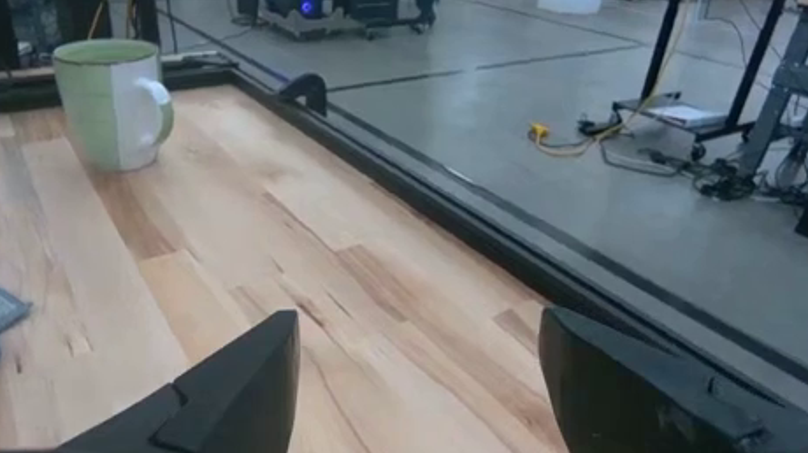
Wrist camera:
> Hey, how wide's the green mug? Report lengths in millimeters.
94 millimetres
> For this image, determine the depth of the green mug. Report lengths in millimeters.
483 millimetres
